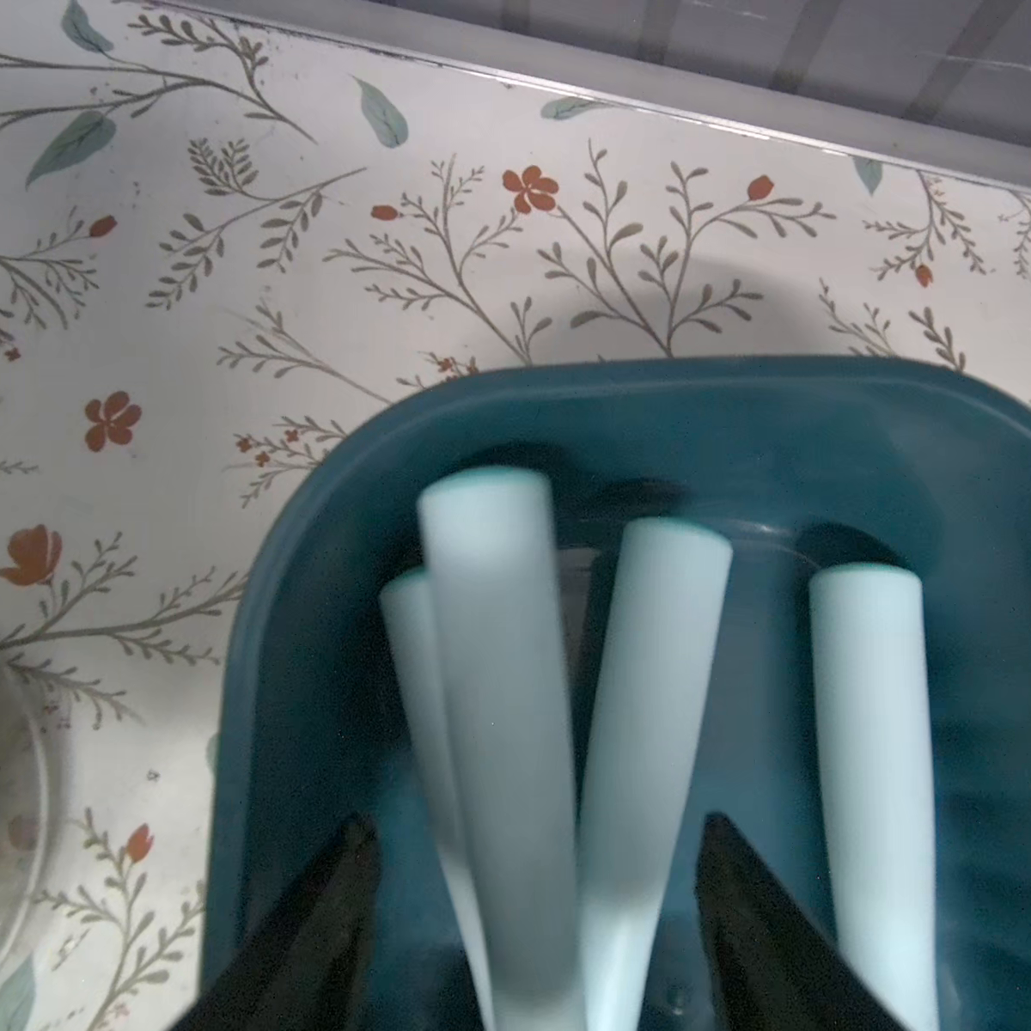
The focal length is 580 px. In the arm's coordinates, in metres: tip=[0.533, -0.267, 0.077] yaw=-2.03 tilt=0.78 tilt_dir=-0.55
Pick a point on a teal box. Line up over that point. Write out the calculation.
Teal box: pixel (1003, 501)
Spot straight below the gripper: (512, 793)
Error right in the picture ≈ 0.096 m
Error up in the picture ≈ 0.056 m
Picture right, in the arm's axes = (cos(yaw), sin(yaw)) = (cos(-2.03), sin(-2.03)) = (-0.443, -0.896)
Picture up, in the arm's axes = (-sin(yaw), cos(yaw)) = (0.896, -0.443)
Move = error right × picture right + error up × picture up = 0.096 × (-0.443, -0.896) + 0.056 × (0.896, -0.443) = (0.008, -0.111) m
Target = tip + move = (0.533, -0.267) + (0.008, -0.111) = (0.541, -0.378) m
Length of the move = √(0.008² + (-0.111)²) = 0.111 m
Already lined up (within 0.02 m)? 0.111 ≥ 0.02, so no
